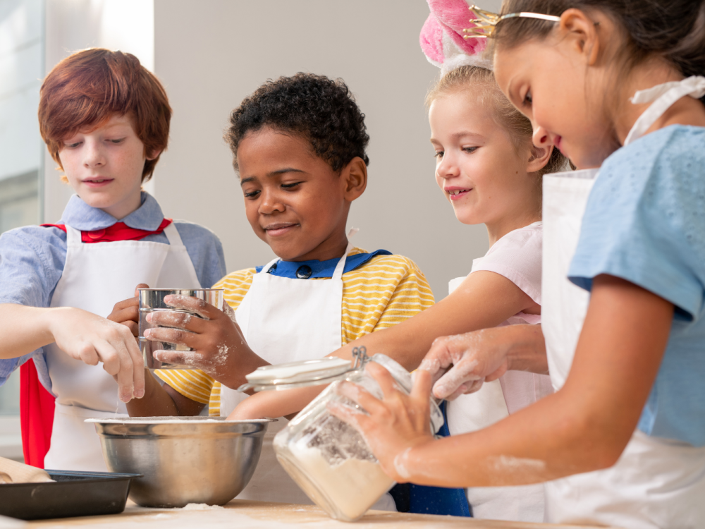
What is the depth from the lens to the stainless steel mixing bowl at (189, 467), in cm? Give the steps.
Edge pixels: (86, 422), (266, 418)
True size across the line of sight ≈ 21.0 cm
Size in pixels = √((266 − 86)² + (422 − 418)²) = 180 px
Focal length ≈ 740 px
Distance from the camera = focal length × true size ÷ size in pixels = 740 × 21.0 ÷ 180 = 86.3 cm
